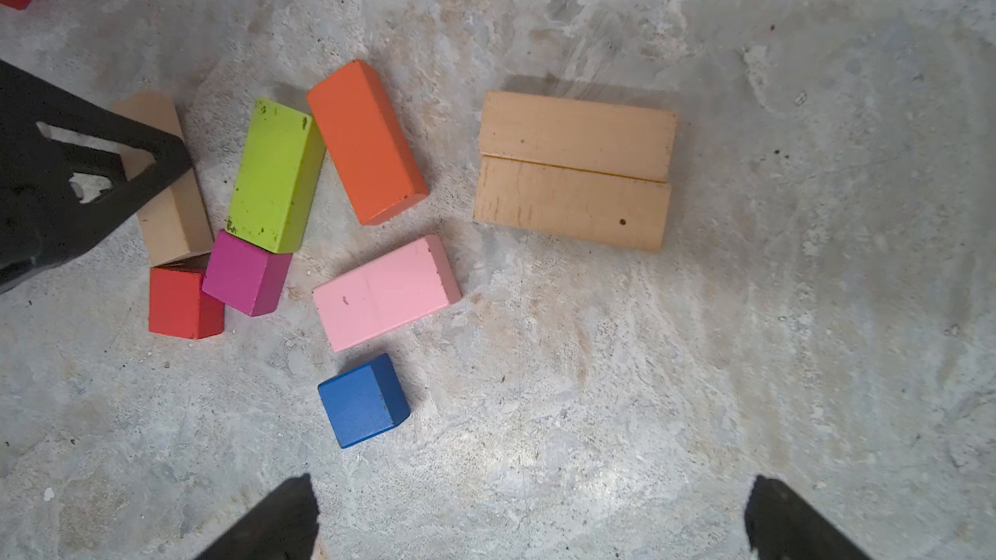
To fit around the blue cube near x=364, y=400, the fingers should spread 0.033 m.
The camera is separated from the magenta cube near x=246, y=272 by 0.203 m.
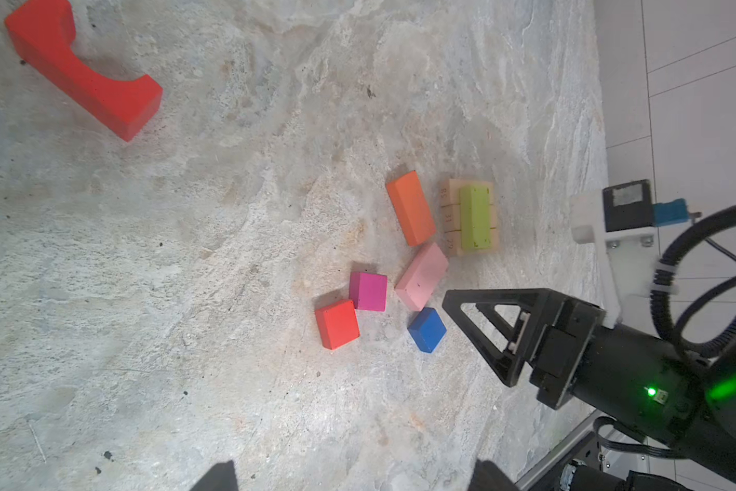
To fit around the red cube near x=335, y=318, the fingers should spread 0.032 m.
The camera is separated from the magenta cube near x=369, y=286 by 0.295 m.
